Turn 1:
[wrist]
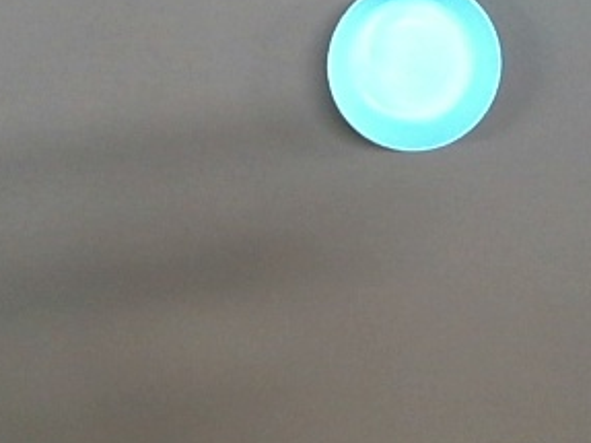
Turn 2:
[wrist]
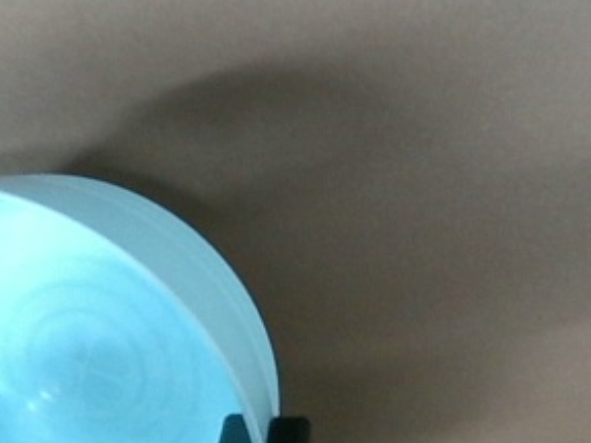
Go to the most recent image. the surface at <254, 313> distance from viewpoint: 18.6 cm
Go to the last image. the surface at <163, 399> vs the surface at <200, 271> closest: the surface at <200, 271>
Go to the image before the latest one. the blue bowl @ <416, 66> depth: 58.4 cm
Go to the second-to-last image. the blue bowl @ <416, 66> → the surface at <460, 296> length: 18.6 cm
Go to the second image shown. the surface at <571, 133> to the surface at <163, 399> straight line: 12.1 cm
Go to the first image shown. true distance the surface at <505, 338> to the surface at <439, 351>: 5.4 cm
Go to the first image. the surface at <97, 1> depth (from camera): 59.4 cm
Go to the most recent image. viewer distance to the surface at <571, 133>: 18.7 cm
